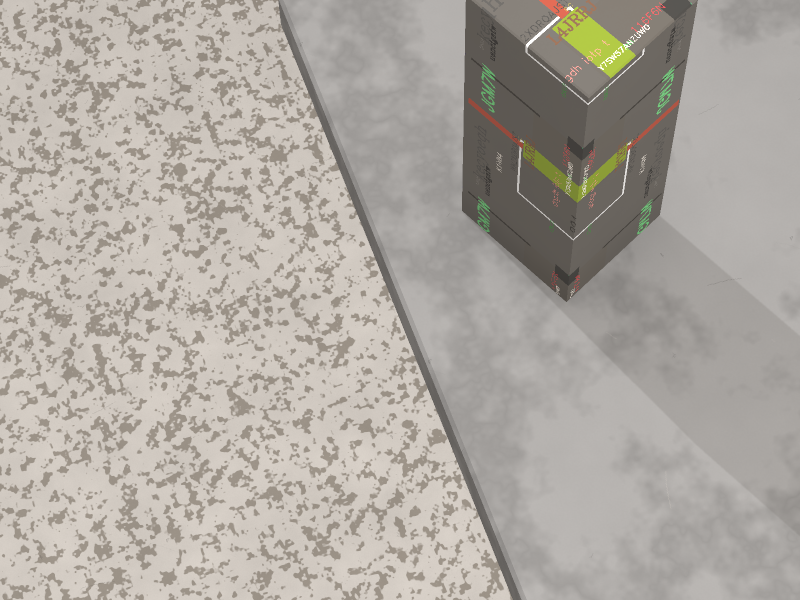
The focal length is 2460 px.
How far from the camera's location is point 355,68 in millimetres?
1266

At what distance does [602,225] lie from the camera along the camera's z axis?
3.822ft

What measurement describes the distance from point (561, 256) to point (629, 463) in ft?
0.340

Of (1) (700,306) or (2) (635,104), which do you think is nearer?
(2) (635,104)

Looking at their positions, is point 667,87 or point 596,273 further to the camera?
point 596,273

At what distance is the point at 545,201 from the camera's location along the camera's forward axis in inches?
44.84

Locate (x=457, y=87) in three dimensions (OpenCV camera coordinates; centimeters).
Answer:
(2.9, -10.9, 126.1)

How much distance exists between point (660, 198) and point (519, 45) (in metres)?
0.191

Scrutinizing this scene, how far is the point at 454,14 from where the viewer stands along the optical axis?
128.0 cm

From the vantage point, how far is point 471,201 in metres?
1.211

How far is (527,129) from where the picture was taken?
1098 mm

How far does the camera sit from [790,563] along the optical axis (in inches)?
45.22

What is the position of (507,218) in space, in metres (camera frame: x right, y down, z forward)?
(0.052, -0.039, 1.190)

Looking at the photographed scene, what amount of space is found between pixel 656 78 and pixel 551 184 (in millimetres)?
76

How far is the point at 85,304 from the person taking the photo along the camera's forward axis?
2056mm

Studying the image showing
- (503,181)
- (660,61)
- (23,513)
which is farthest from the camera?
(23,513)

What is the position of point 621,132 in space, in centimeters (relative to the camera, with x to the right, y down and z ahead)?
(9.8, -7.4, 109.1)

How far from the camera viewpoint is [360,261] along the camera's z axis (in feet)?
6.791

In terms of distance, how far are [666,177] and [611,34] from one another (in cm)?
16.6

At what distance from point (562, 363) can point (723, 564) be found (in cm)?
12.6

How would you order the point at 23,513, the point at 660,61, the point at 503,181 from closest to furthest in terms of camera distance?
the point at 660,61 < the point at 503,181 < the point at 23,513

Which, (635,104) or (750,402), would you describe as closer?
(635,104)

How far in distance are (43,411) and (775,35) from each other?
918 mm
